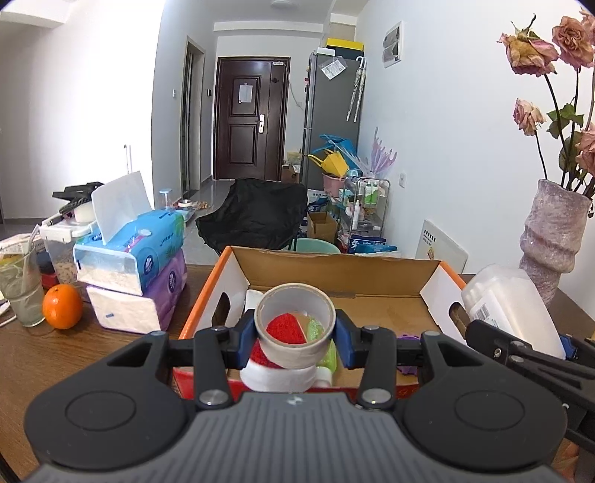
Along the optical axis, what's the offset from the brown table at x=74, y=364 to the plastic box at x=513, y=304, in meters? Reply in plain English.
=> Approximately -0.10 m.
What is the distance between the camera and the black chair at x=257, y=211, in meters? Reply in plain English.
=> Close to 1.64 m.
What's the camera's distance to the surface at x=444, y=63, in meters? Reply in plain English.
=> 1.07 m from the camera.
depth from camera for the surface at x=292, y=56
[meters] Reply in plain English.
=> Estimated at 3.71 m.
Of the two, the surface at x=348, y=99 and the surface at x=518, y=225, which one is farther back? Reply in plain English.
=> The surface at x=348, y=99, by depth.
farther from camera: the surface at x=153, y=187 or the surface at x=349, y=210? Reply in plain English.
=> The surface at x=153, y=187 is deeper.
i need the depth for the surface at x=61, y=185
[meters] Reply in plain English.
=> 2.24 m, roughly.
